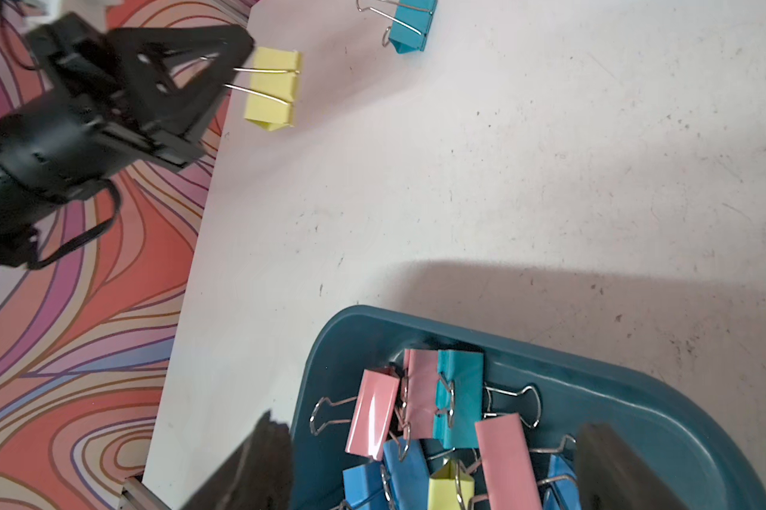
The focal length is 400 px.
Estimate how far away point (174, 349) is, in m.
0.561
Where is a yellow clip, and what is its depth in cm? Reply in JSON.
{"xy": [274, 70], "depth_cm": 28.5}
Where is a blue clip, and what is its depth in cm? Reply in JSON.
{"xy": [461, 365], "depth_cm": 24.9}
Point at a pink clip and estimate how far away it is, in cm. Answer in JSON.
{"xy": [513, 493], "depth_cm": 20.8}
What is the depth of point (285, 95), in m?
0.290
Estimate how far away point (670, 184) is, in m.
0.222
